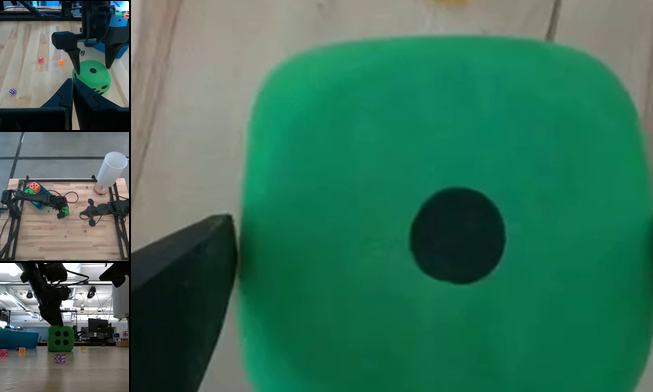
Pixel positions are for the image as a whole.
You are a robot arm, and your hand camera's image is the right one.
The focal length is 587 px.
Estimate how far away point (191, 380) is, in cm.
8.9
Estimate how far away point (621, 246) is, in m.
0.105
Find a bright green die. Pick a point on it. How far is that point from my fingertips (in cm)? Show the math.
Where the fingertips would meet: at (450, 235), depth ≈ 11.0 cm
Bright green die: at (446, 237), depth ≈ 10.4 cm
Ahead = object depth - fingertip depth = 10.4 - 11.0 = -0.6 cm
Right of the fingertips ≈ -0.1 cm
Down from the fingertips ≈ -0.1 cm
Total distance = √(ahead² + right² + down²) = √((-0.6)² + (-0.1)² + (-0.1)²) = 0.6 cm
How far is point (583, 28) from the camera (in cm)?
19.3
